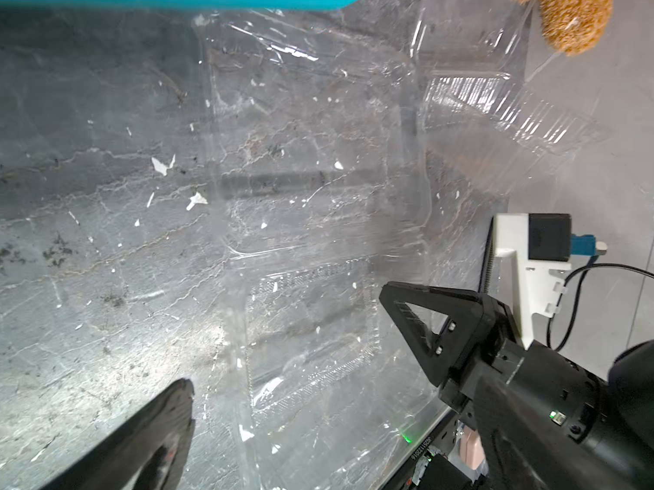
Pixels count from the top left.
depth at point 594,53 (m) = 0.410
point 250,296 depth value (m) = 0.204
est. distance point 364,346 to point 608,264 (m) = 0.441
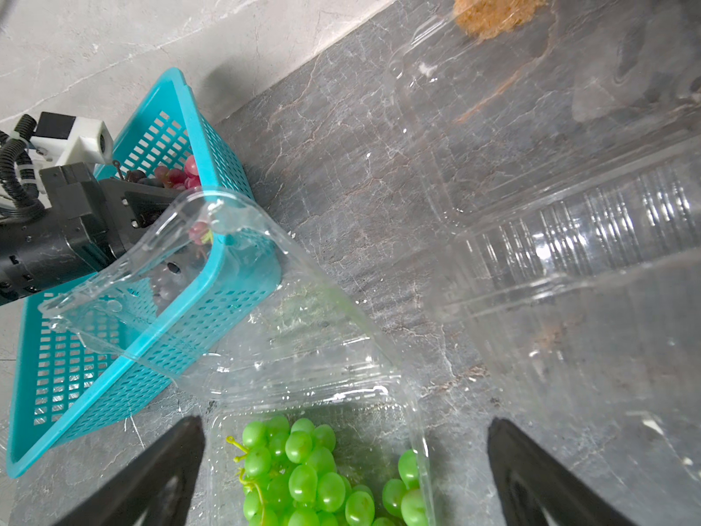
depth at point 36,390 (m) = 0.338
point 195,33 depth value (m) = 0.358
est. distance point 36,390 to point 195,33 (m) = 0.435
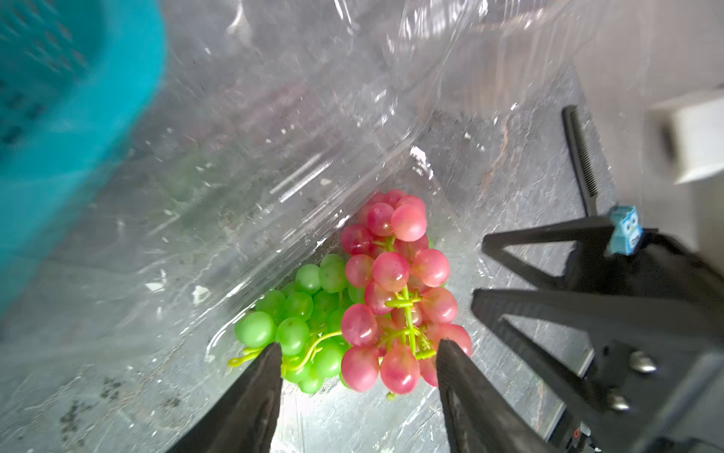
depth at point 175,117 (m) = 0.158
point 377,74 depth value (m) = 0.217
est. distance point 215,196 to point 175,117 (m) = 0.050
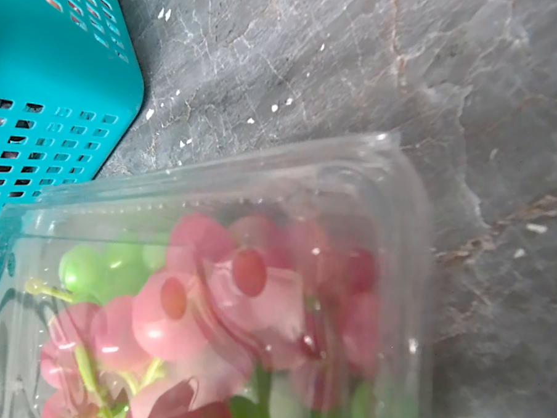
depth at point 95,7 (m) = 0.228
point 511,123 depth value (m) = 0.122
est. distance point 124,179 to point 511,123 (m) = 0.199
